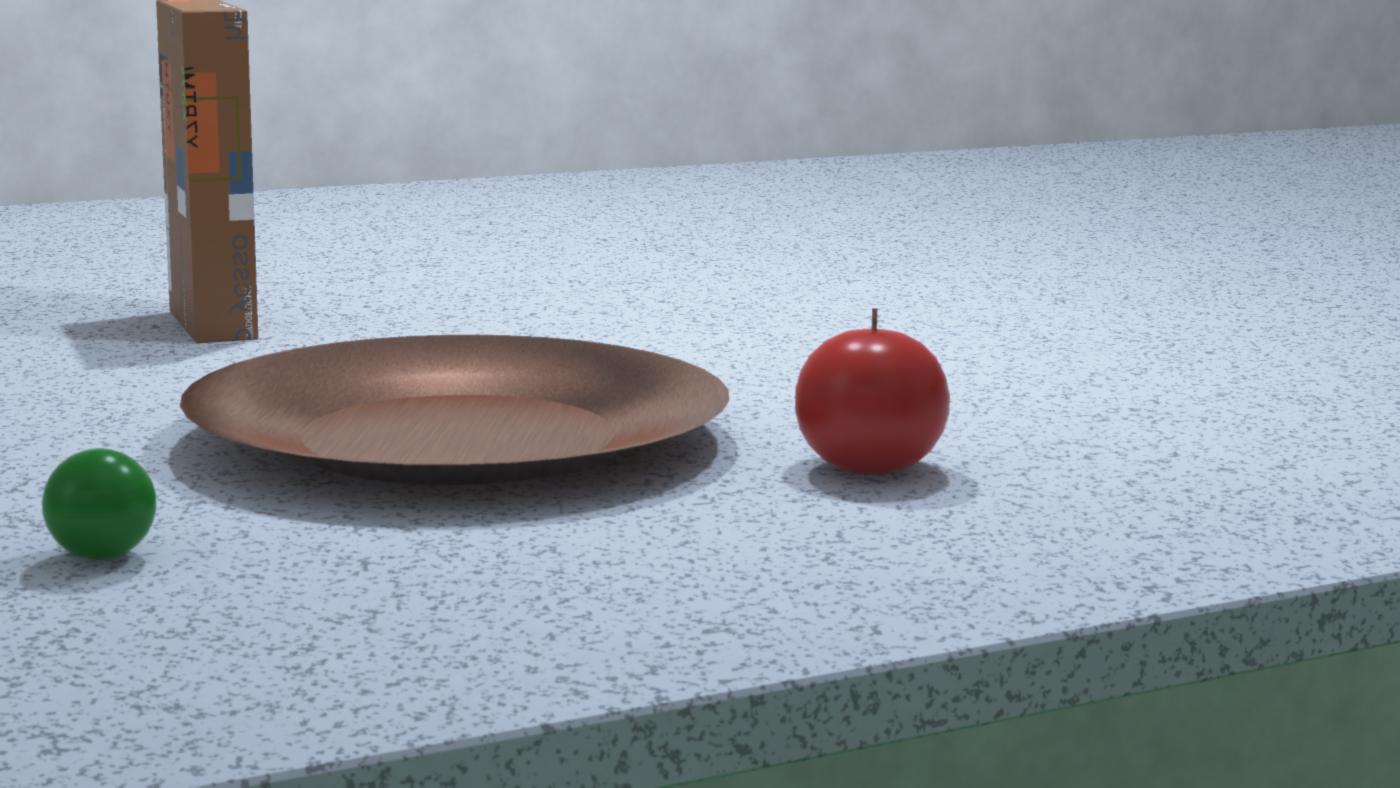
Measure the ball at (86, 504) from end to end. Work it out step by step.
Real span ≈ 4.2 cm
Edges: (42, 504), (155, 504)
Apparent span = 155 − 42 = 113 px
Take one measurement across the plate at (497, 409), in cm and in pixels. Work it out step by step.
Real span ≈ 24.3 cm
Edges: (182, 409), (723, 409)
Apparent span = 723 − 182 = 541 px
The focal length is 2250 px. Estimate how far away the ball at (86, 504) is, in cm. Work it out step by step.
Distance from the camera = focal length × real span ÷ apparent span = 2250 × 4.2 ÷ 113 = 83.6 cm
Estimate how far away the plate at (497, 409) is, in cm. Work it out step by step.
Distance from the camera = focal length × real span ÷ apparent span = 2250 × 24.3 ÷ 541 = 101.1 cm
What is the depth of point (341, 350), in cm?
113.7
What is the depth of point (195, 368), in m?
1.185
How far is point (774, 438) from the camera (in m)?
1.061
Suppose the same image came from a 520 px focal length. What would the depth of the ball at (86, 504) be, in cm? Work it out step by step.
Distance from the camera = focal length × real span ÷ apparent span = 520 × 4.2 ÷ 113 = 19.3 cm
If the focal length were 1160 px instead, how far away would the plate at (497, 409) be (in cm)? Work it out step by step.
Distance from the camera = focal length × real span ÷ apparent span = 1160 × 24.3 ÷ 541 = 52.1 cm
